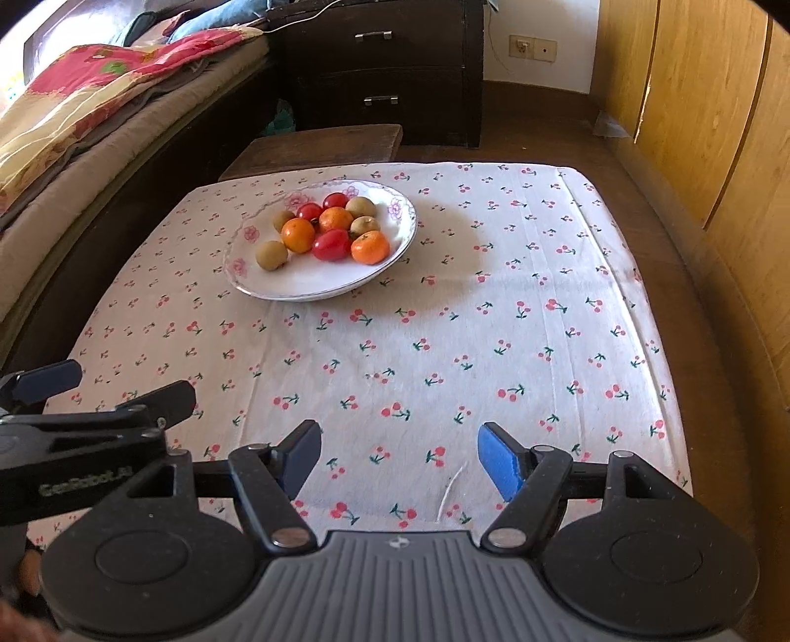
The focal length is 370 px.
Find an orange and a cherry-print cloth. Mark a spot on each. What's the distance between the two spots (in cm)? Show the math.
Orange: pixel (371, 248), depth ≈ 31.1 cm
Cherry-print cloth: pixel (514, 315), depth ≈ 28.7 cm
Offset in the image plane ≈ 13.1 cm
Depth offset = 31.1 − 28.7 = 2.4 cm
Distance = √(offset in the image plane² + depth offset²) = √(13.1² + 2.4²) = 13.3 cm
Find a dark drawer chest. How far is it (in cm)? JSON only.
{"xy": [404, 63], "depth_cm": 76.7}
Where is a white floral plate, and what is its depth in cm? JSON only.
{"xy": [305, 277], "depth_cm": 32.8}
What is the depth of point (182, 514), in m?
0.056
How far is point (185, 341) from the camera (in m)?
0.302
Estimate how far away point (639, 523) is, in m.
0.053
